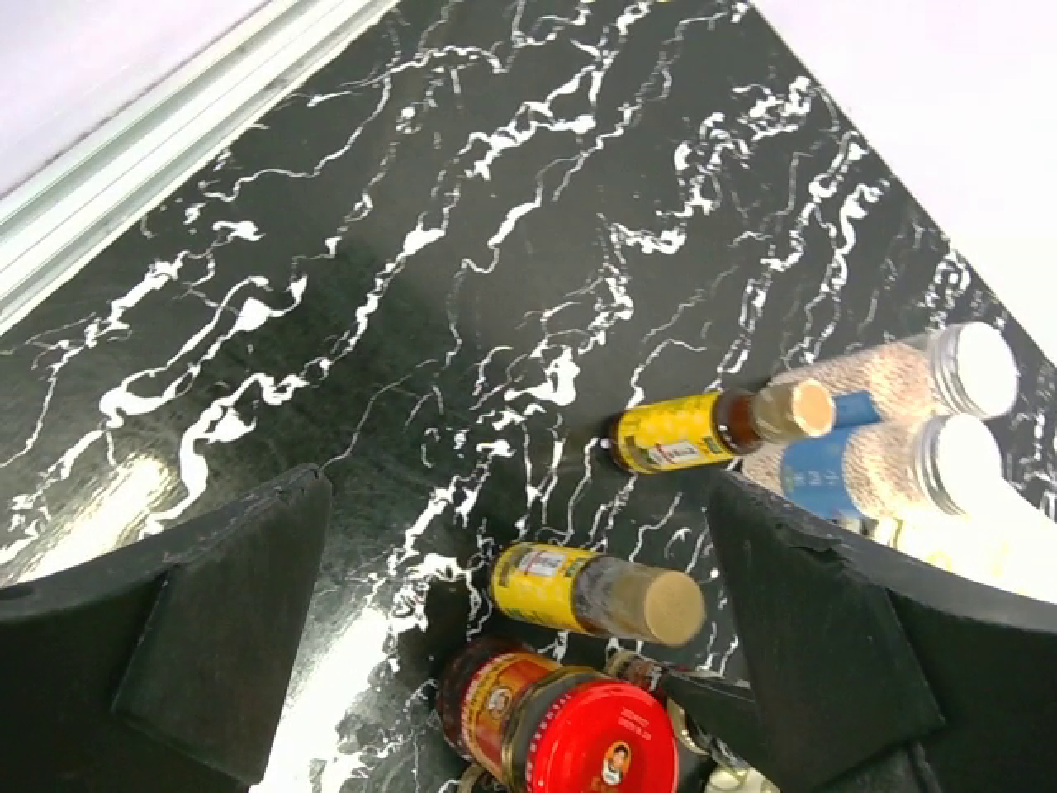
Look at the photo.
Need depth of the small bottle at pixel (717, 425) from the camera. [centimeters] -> The depth is 33.7cm.
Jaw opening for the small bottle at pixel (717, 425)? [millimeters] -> Probably around 37mm.
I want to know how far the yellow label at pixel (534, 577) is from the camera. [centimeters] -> Its depth is about 32.1cm.
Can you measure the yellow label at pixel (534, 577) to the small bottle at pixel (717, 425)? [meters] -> That's roughly 0.123m.
